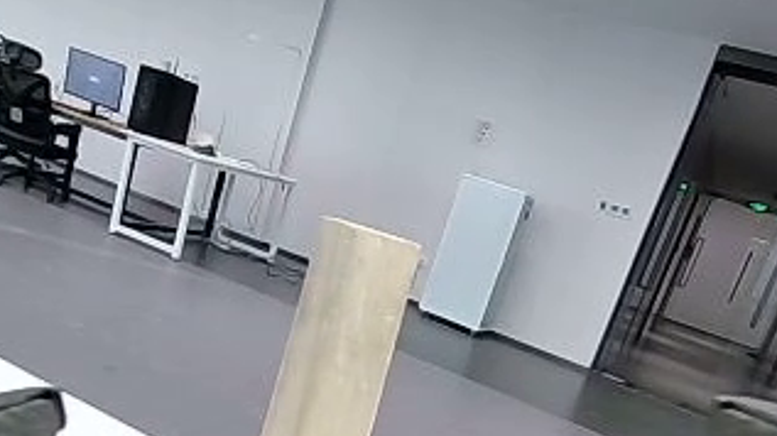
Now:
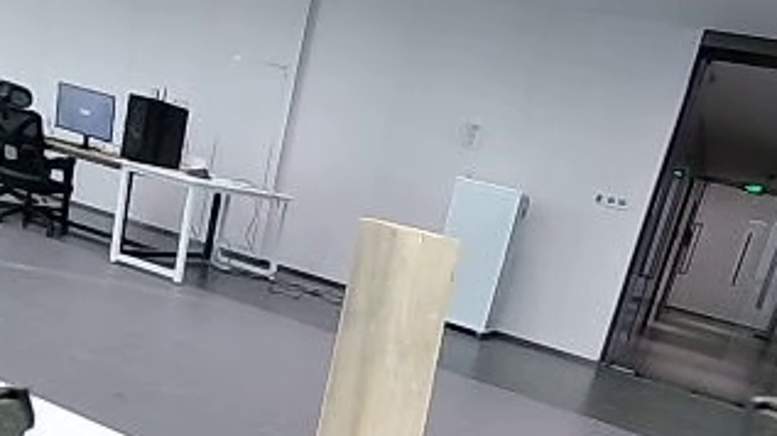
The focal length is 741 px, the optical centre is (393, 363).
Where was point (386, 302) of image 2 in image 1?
[340, 301]
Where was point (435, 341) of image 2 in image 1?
[388, 342]
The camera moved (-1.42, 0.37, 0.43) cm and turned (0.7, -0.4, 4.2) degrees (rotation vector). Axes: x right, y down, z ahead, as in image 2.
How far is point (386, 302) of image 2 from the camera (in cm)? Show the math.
Same point in image 1: (340, 301)
Lens distortion: small
With the camera's turn undone = (340, 301) rotated by (-0.7, 0.4, -4.2) degrees = (341, 314)
Shift in x = 341 - 386 = -45 px
Pixels from centre = 341 - 393 = -52 px
Depth = (focal length · move right - pixels from centre · move ahead) / shift = (741 · (-1.42) - (-52) · 0.43) / (-45) = (-1052.22 - (-22.36)) / (-45) = -1029.86 / (-45) = 22.9 cm
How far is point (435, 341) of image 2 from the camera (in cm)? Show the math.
Same point in image 1: (388, 342)
Lens distortion: small
With the camera's turn undone = (388, 342) rotated by (-0.7, 0.4, -4.2) degrees = (392, 351)
Shift in x = 392 - 435 = -43 px
Pixels from centre = 392 - 393 = -1 px
Depth = (focal length · move right - pixels from centre · move ahead) / shift = (741 · (-1.42) - (-1) · 0.43) / (-43) = (-1052.22 - (-0.43)) / (-43) = -1051.79 / (-43) = 24.5 cm
